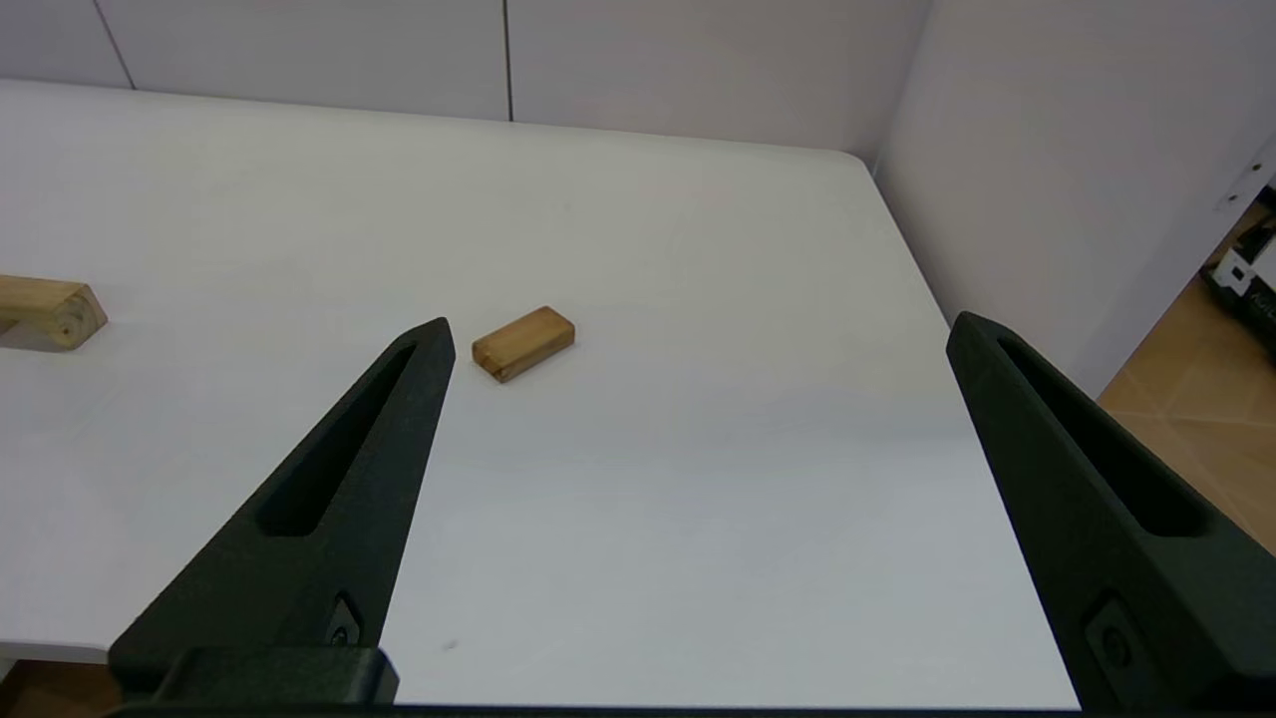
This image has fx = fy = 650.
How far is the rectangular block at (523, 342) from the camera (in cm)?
41.8
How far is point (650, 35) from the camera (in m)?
0.610
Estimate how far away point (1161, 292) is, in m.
0.325
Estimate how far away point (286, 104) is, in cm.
67.9
